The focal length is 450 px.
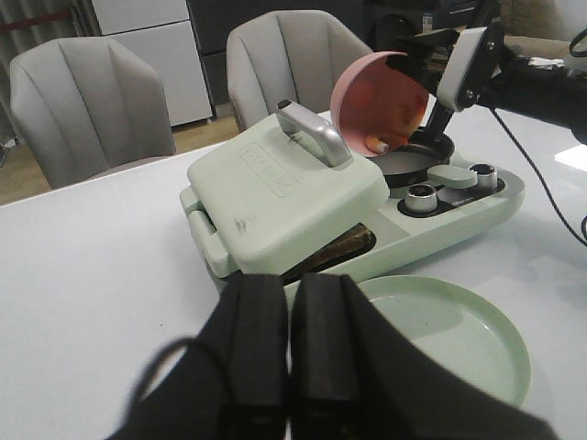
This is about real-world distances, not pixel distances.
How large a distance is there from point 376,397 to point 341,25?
1.45 meters

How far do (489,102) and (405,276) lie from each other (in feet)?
0.66

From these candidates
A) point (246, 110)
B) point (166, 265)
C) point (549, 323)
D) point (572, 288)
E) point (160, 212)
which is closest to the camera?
point (549, 323)

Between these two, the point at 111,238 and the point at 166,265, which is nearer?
the point at 166,265

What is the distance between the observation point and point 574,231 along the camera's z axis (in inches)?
20.32

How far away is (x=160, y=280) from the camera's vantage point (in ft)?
1.81

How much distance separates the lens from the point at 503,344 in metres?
0.39

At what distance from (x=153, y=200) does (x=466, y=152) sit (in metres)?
0.52

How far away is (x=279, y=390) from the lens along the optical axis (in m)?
0.07

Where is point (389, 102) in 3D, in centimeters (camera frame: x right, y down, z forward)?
(12.4, -12.7, 58.6)

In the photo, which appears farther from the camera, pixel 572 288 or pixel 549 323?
pixel 572 288

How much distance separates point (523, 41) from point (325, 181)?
1.38 meters

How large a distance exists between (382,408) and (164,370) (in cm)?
40.3

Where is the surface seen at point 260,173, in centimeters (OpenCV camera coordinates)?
(-3.8, -2.9, 49.8)

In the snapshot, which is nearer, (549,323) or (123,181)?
(549,323)

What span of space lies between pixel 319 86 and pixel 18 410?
1218mm

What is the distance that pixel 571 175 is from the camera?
62.3cm

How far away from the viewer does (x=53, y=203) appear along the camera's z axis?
30.66 inches

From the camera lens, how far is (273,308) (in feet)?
0.32

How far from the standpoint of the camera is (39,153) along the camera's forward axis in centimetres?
144.2

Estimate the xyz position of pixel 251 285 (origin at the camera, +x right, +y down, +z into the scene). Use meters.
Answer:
(-0.010, 0.020, 0.107)

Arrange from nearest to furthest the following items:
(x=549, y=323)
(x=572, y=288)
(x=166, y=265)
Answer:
(x=549, y=323) → (x=572, y=288) → (x=166, y=265)

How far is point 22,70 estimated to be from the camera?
1442 mm
